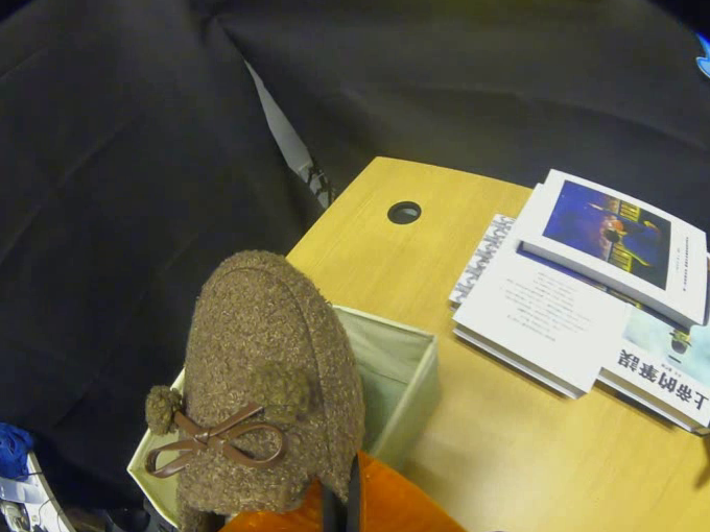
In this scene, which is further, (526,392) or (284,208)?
(284,208)

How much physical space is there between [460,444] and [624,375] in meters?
0.203

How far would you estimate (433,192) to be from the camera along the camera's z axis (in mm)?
627

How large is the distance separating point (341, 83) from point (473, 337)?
65.9 centimetres

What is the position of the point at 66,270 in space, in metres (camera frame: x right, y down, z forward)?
(-0.641, -0.025, 0.570)

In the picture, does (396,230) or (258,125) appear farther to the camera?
(258,125)

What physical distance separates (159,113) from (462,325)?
80.1cm

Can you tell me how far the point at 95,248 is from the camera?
2.040 feet

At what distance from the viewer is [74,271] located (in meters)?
0.588

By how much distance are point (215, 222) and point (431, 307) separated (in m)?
0.673

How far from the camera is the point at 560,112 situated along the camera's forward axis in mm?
433

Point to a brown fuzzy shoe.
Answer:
(267, 381)

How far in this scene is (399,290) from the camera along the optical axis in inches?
19.39

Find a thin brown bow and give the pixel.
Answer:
[218, 437]

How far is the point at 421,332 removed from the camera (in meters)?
0.241

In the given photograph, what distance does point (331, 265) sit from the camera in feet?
1.862

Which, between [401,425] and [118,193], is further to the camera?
[118,193]

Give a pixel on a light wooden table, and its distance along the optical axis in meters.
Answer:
(550, 496), 0.243 meters

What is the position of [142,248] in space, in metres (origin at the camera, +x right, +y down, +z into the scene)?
(-0.513, -0.069, 0.725)

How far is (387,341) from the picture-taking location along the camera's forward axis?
0.938 feet

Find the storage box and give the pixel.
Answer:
(400,381)
